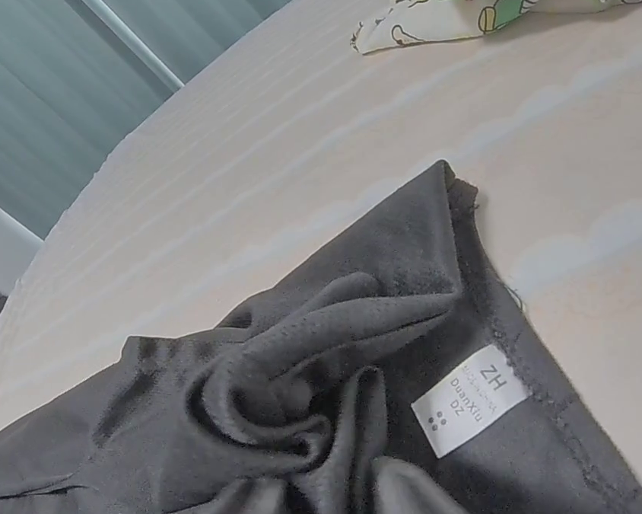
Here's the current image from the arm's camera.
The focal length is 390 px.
Query: Find how much deeper the surface at x=185, y=2 is than the surface at x=544, y=114 in this image.
a: 1165 mm
b: 2041 mm
Result: a: 1165 mm
Query: The surface at x=481, y=410 is how far from the camera?
a: 98 mm
b: 167 mm
Result: a: 98 mm
Query: How distant is the surface at x=481, y=410 from the surface at x=544, y=114?
a: 61 mm
b: 129 mm
c: 272 mm
d: 29 mm
Result: b: 129 mm
Query: Camera-to-surface at x=213, y=305 range?
a: 218 mm
b: 343 mm
Result: a: 218 mm
Query: So which is further, the surface at x=615, y=386 or the surface at x=79, y=106?
a: the surface at x=615, y=386
b: the surface at x=79, y=106
Result: b: the surface at x=79, y=106
Query: Report the depth value at the surface at x=300, y=273.
a: 92 mm
b: 155 mm
Result: b: 155 mm
